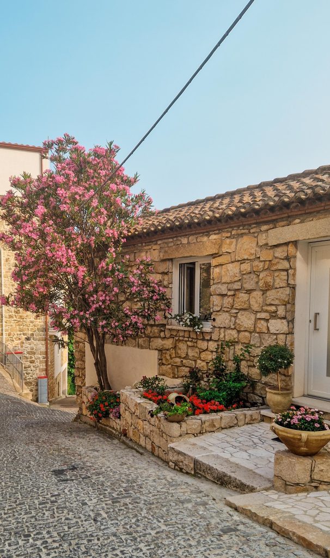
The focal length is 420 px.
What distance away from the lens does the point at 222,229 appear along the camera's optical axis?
7.30 meters

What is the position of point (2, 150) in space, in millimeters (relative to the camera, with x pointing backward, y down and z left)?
(-17094, -5200, 6591)

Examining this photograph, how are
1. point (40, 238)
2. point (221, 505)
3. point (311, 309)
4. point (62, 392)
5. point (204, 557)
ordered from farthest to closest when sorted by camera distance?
1. point (62, 392)
2. point (40, 238)
3. point (311, 309)
4. point (221, 505)
5. point (204, 557)

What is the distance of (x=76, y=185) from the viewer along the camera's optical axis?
843 cm

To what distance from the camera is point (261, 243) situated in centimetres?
659

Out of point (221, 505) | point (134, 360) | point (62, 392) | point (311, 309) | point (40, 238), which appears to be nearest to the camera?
point (221, 505)

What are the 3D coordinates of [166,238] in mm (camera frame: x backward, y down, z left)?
(-8625, -819, -28)

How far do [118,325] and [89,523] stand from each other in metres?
5.04

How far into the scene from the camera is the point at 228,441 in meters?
5.41

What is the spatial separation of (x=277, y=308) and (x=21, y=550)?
177 inches

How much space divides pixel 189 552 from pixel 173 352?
5.36m

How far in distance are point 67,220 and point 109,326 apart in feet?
7.45

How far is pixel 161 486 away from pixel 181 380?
366 cm

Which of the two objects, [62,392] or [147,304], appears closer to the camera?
[147,304]

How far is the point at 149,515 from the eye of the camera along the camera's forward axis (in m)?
3.71

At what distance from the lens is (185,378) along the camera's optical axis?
7.89 m

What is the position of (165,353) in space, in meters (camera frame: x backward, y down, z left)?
(-8.64, 1.52, -0.01)

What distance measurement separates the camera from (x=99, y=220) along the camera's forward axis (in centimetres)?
816

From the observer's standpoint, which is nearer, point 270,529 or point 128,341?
point 270,529

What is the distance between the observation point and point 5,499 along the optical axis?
418 centimetres

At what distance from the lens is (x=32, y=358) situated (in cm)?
1725

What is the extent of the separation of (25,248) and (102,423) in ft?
12.4
